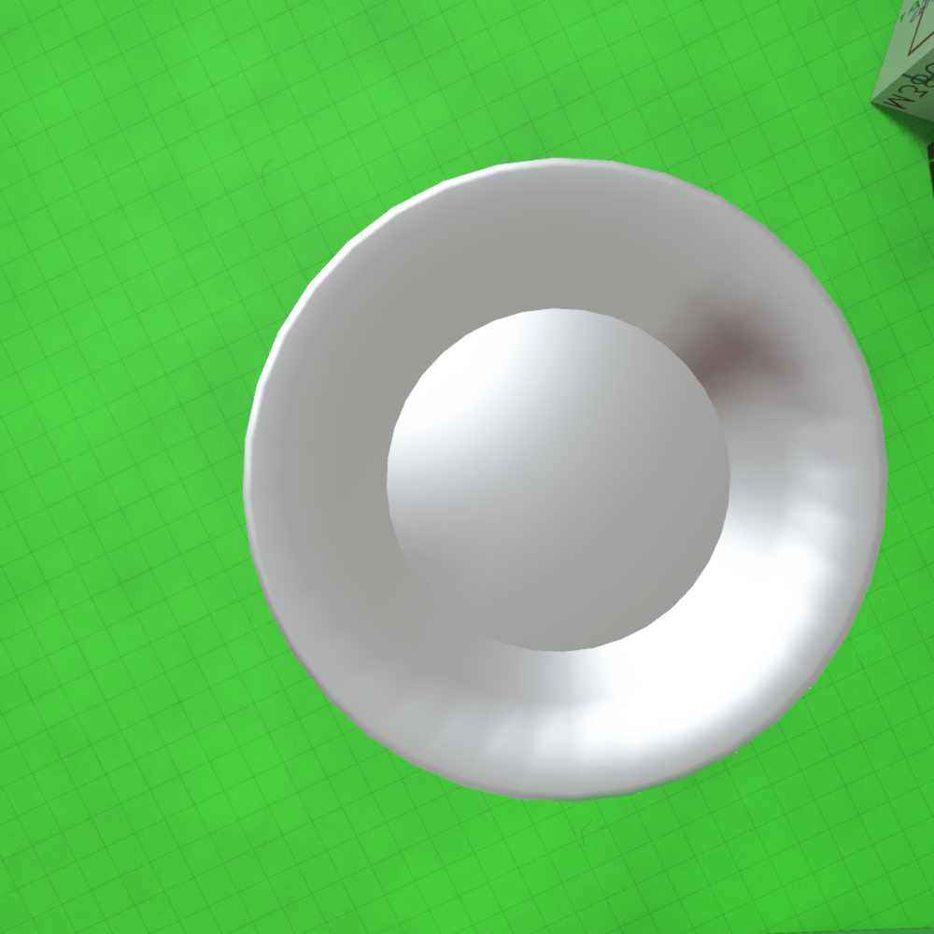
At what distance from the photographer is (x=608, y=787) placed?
253 mm

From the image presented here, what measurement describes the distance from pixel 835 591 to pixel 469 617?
0.405ft

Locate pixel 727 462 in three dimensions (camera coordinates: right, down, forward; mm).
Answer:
(92, -1, 268)

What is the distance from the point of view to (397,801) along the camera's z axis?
0.276m

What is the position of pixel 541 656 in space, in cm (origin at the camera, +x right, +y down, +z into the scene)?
(2.6, 6.7, 26.9)

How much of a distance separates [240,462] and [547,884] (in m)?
0.189

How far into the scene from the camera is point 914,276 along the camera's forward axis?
270mm

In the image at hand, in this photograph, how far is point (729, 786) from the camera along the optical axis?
0.275 meters

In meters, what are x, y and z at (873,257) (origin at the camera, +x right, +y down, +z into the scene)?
(0.144, -0.074, 0.269)

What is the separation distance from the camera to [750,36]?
267mm

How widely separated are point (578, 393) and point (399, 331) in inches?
2.60

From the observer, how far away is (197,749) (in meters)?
0.275

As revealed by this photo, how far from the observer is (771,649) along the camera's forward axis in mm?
257

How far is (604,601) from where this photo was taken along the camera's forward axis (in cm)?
26.9

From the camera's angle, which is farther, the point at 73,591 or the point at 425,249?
the point at 73,591

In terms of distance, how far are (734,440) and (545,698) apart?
0.112 metres

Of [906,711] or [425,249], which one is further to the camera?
[906,711]

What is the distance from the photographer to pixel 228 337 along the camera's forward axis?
27.1 centimetres

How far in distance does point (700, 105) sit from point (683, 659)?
195 mm

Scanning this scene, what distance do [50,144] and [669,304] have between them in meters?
0.224
